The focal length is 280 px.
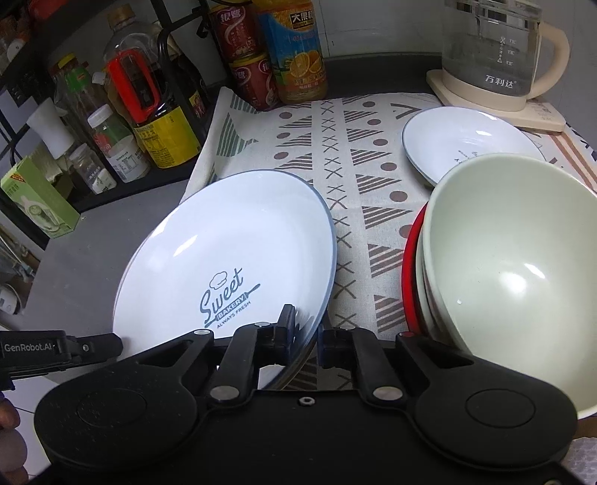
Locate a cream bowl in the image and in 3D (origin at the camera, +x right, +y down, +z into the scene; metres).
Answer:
(504, 261), at (0.141, 0.010, 0.162)

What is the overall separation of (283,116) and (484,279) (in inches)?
13.25

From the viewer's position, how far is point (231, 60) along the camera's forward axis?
0.341m

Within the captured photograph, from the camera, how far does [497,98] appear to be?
26.3 cm

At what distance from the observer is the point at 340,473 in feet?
0.115

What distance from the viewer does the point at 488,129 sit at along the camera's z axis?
26.4cm

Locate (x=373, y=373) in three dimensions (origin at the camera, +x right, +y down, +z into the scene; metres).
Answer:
(0.017, 0.033, 0.066)

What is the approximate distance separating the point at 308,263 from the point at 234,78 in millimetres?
355

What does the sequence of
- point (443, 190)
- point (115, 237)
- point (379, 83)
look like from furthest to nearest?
point (379, 83) → point (115, 237) → point (443, 190)

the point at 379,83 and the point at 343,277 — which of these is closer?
the point at 343,277

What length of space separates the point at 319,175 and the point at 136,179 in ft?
0.891

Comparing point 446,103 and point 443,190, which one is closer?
point 443,190

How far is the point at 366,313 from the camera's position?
20.2cm

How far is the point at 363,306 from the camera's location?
0.674 ft

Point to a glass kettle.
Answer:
(493,49)

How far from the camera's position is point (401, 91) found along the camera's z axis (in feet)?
1.190

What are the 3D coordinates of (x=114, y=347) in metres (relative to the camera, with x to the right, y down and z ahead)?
(-0.150, 0.079, 0.169)

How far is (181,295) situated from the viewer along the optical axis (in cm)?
19.7

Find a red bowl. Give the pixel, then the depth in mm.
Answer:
[410,268], 128 mm

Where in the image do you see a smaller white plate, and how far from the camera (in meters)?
(466, 142), 0.274 meters
